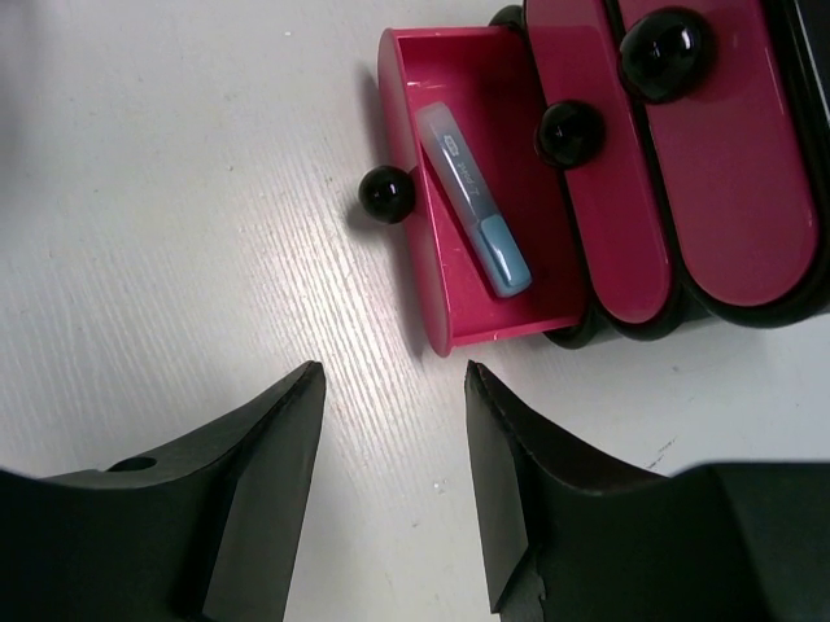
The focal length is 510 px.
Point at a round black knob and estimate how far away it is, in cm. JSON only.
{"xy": [667, 52], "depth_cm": 16.5}
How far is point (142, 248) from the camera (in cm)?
25.6
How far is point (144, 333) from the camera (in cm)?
25.1
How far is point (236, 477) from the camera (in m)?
0.077
